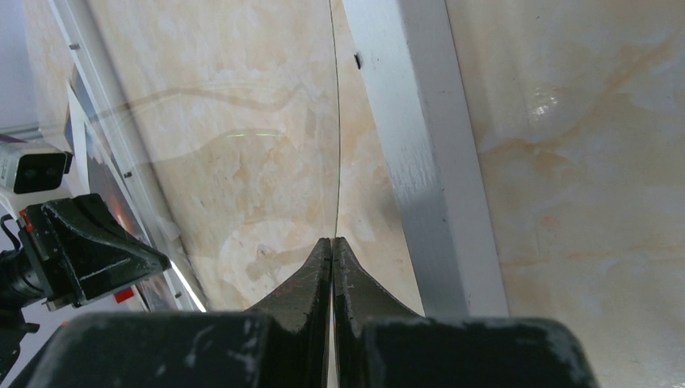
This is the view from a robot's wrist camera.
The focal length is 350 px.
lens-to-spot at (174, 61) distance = 23.9 cm
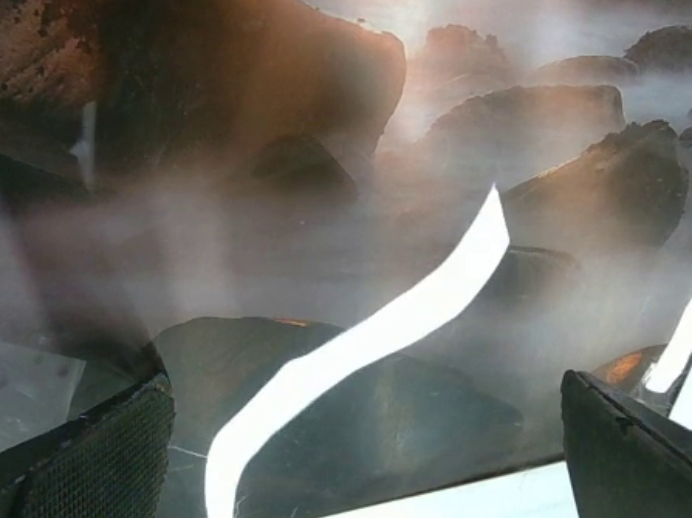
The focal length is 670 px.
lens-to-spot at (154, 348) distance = 14.5 cm
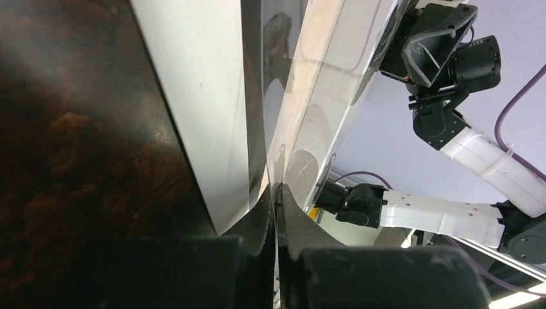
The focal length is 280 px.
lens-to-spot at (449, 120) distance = 41.8 cm
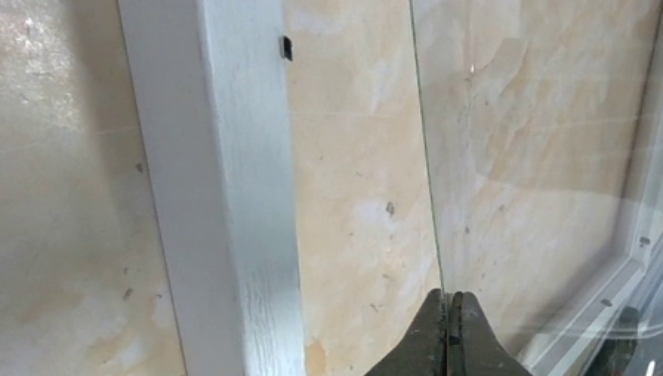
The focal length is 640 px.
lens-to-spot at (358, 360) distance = 22.9 cm
